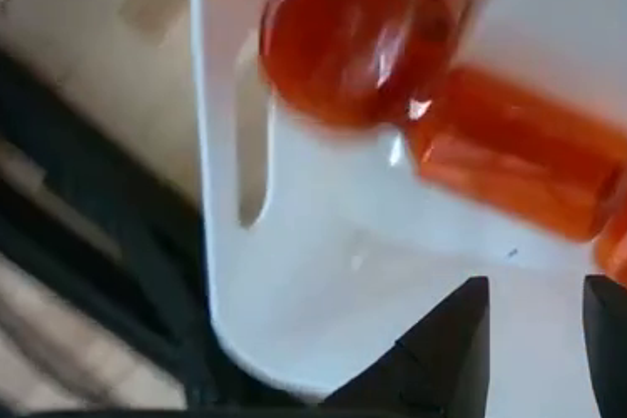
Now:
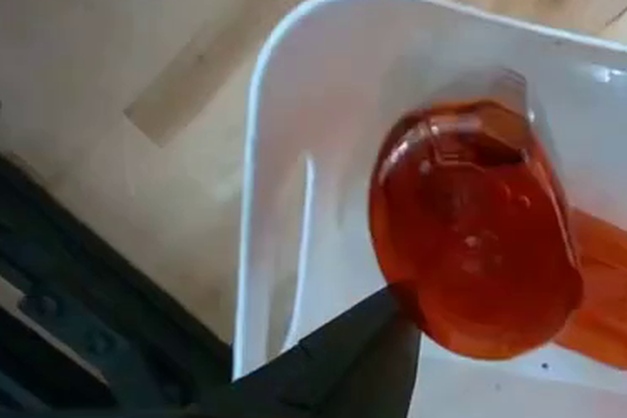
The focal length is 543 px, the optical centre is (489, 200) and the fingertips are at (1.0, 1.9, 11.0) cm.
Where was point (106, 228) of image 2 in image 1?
[111, 121]
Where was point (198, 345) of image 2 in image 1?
[190, 226]
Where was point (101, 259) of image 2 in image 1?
[110, 151]
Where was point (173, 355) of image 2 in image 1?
[172, 235]
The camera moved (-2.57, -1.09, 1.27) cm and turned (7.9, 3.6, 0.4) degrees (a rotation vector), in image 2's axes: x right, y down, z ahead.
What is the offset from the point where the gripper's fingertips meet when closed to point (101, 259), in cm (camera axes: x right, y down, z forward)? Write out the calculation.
Match in image 1: (110, 151)
Lens distortion: small
With the camera's turn undone = (110, 151) rotated by (-7.9, -3.6, -0.4) degrees = (58, 228)
Parallax in x = 58 - 101 = -43 px
Pixels from centre = 58 - 489 = -431 px
Depth = (focal length · move right - pixels from centre · move ahead) / parallax = (543 · (-2.57) - (-431) · 1.27) / (-43) = (-1395.51 - (-547.37)) / (-43) = -848.14 / (-43) = 19.7 cm
Right of the camera ≈ -14.3 cm
Down from the camera ≈ 2.2 cm
From the fingertips = (right, down, depth) - fingertips = (-14.3, 2.2, 19.7) - (1.0, 1.9, 11.0) = (-15.3, 0.3, 8.7) cm
Between the fingers? no
